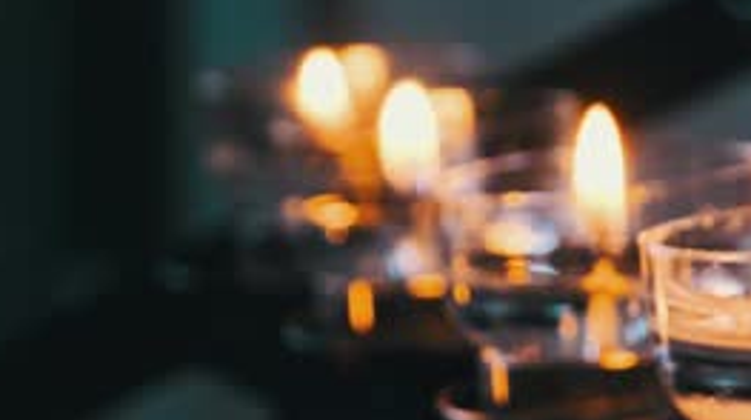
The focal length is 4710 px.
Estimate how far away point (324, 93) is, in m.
1.045
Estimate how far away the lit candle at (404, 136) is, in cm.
94.9
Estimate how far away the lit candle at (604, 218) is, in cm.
79.7
